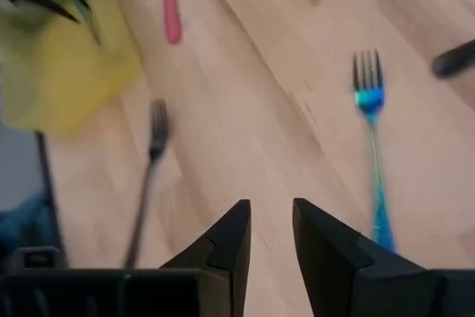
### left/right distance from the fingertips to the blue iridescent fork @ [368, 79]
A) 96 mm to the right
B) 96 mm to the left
A

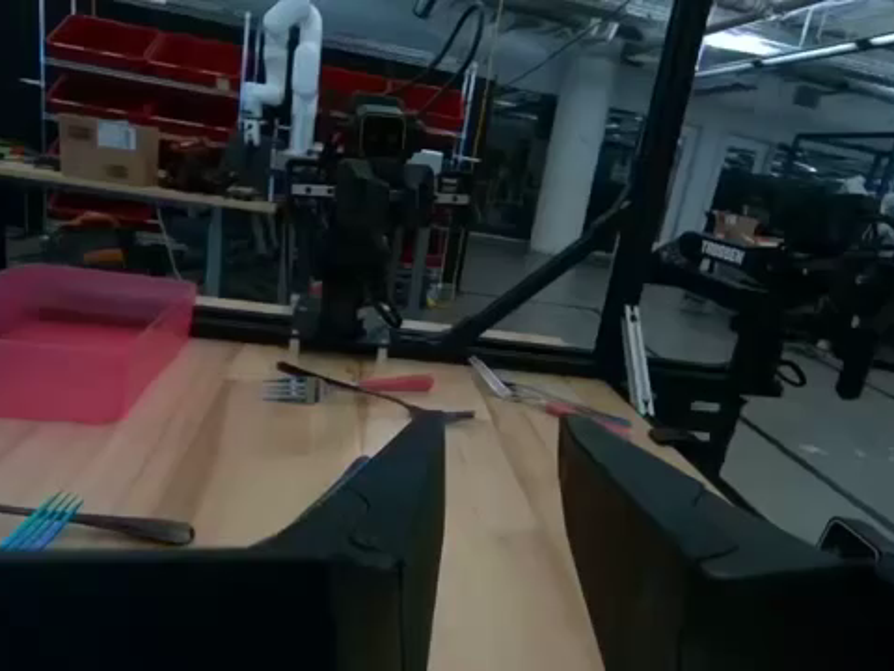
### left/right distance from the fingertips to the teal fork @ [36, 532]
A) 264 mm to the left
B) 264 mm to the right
A

